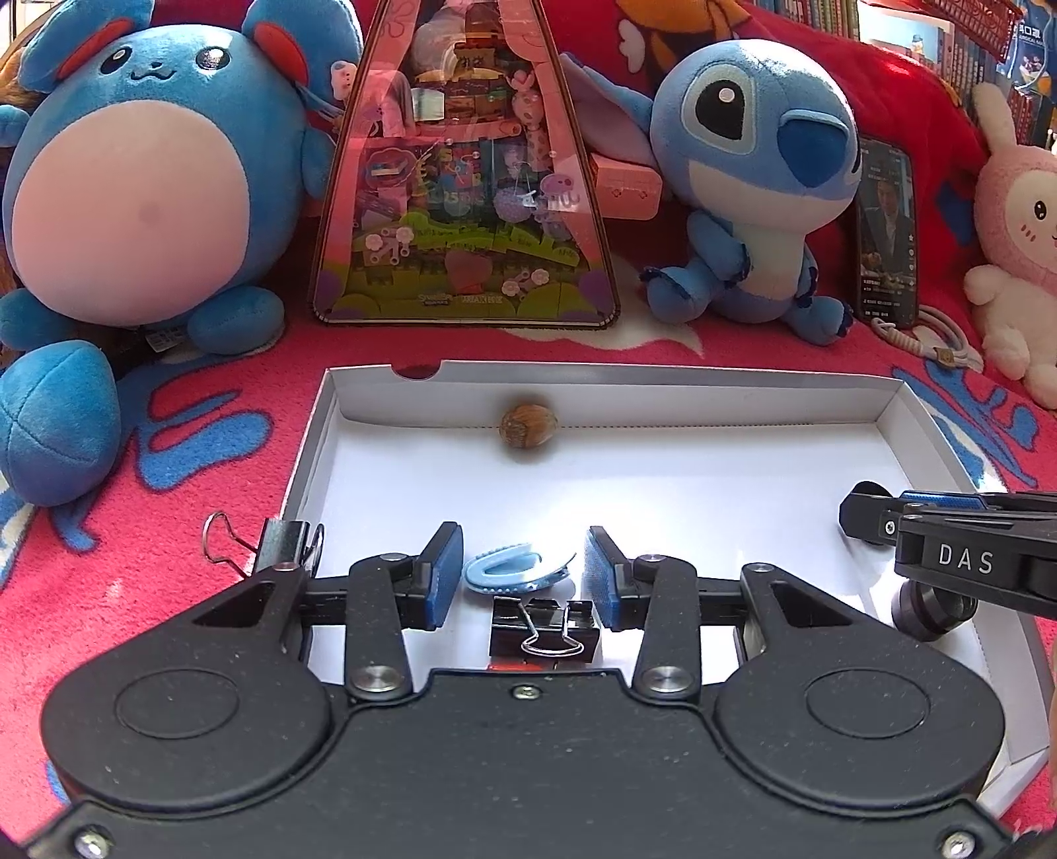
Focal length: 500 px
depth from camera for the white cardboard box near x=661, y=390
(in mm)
Somewhere near 211 millimetres.

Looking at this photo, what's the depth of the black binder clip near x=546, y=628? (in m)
Looks like 0.137 metres.

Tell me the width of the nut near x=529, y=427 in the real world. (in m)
Probably around 0.024 metres.

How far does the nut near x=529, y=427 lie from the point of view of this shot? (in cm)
20.1 centimetres, roughly.

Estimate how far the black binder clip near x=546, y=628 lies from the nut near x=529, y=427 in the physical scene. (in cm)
Around 8.7 centimetres.

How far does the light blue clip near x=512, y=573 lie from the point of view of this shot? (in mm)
Estimated at 155 millimetres.

